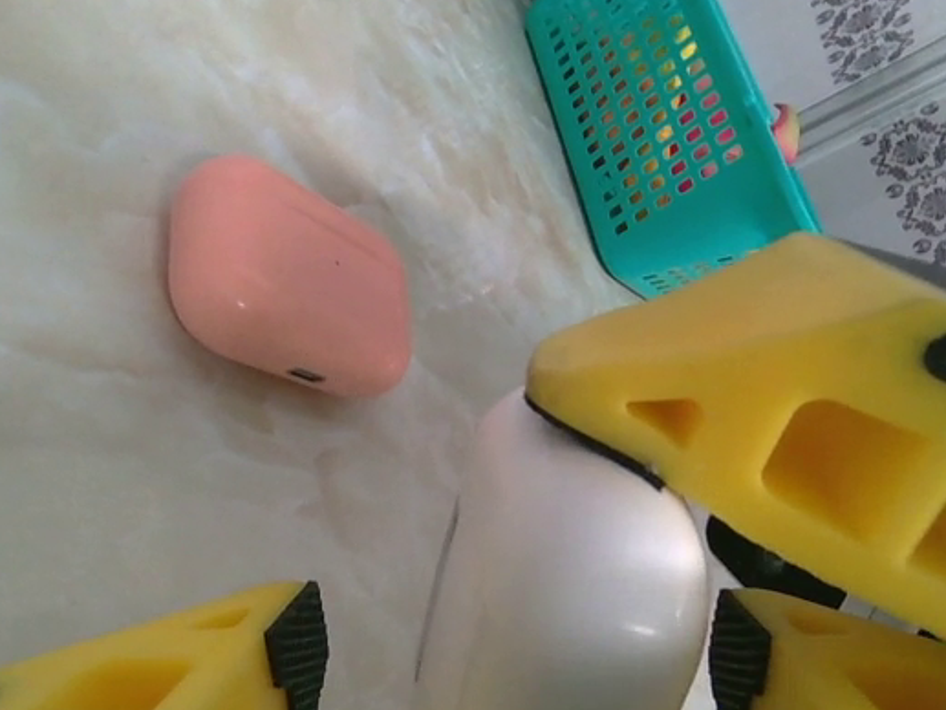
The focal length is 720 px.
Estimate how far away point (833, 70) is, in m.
0.644
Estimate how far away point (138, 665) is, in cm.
7.0
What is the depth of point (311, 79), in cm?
21.7
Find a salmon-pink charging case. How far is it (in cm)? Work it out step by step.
Position in the image: (282, 284)
Opposite edges: (172, 217), (409, 359)
Size in the image = √((409 − 172)² + (359 − 217)²) = 276 px
Actual size ≈ 5.8 cm
Distance = focal length × actual size / size in the image = 720 × 5.8 / 276 = 15.1 cm
